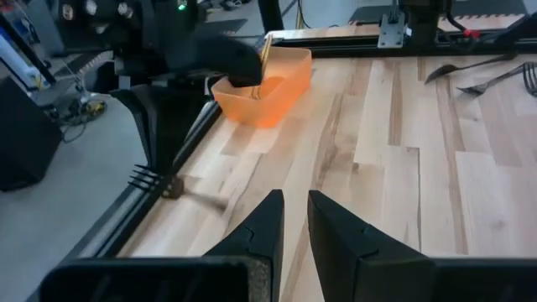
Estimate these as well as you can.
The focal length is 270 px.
In a straight line, how far is the orange bin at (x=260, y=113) from the fingertips in centimetres?
Around 36.5 centimetres, I'd say.

